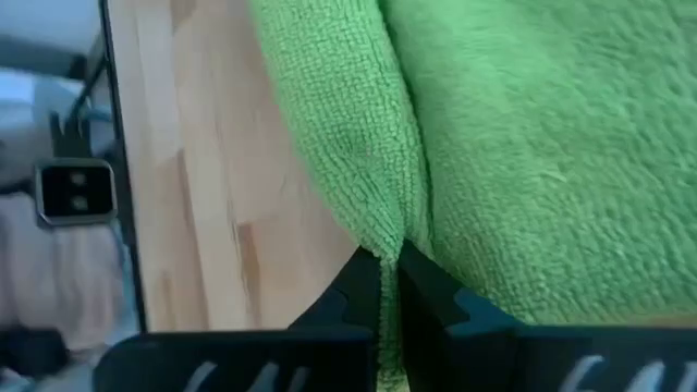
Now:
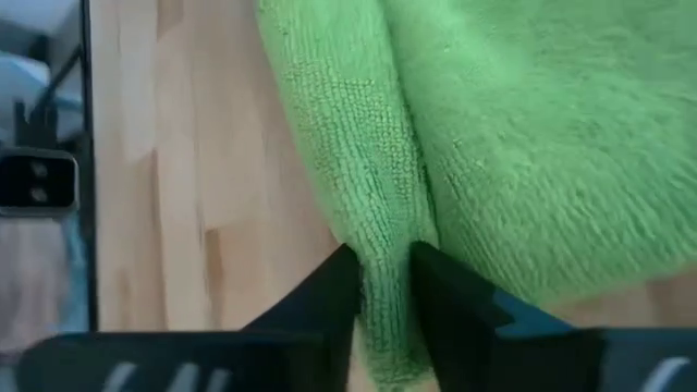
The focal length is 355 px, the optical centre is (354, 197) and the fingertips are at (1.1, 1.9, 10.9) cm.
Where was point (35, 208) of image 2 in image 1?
[77, 216]
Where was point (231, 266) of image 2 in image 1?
[266, 260]
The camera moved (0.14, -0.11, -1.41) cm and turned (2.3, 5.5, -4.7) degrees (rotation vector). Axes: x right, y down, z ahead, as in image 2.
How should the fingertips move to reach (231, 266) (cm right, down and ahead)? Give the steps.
Match in image 1: (266, 260)
Lens distortion: small
With the camera's turn undone = (266, 260) rotated by (-2.3, -5.5, 4.7) degrees = (222, 268)
Parallax in x = 222 - 231 = -9 px, too small to triangulate
Depth ≈ 17.2 cm
Right of the camera = (x - centre x) * depth / focal length = (231 - 354) * 17.2 / 355 = -6.0 cm
Down from the camera = (y - centre y) * depth / focal length = (266 - 197) * 17.2 / 355 = 3.3 cm
Offset = (right, down, depth) - fingertips = (-6.0, 3.3, 17.2) - (1.1, 1.9, 10.9) = (-7.1, 1.4, 6.3) cm
Between the fingers? no
